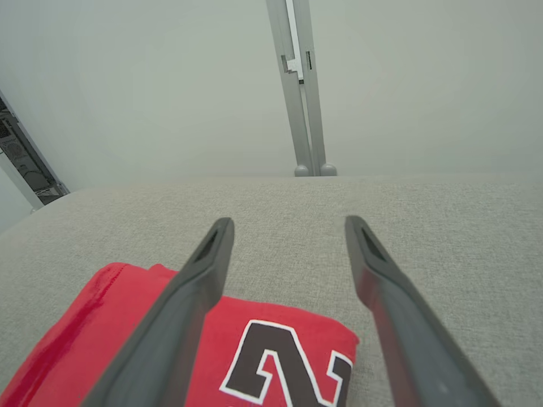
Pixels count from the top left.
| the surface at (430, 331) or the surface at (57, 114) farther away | the surface at (57, 114) |
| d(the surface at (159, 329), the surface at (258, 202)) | 31.3cm |
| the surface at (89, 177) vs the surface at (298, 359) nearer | the surface at (298, 359) |
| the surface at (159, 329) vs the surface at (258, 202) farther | the surface at (258, 202) |
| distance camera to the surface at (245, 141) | 75.3cm |
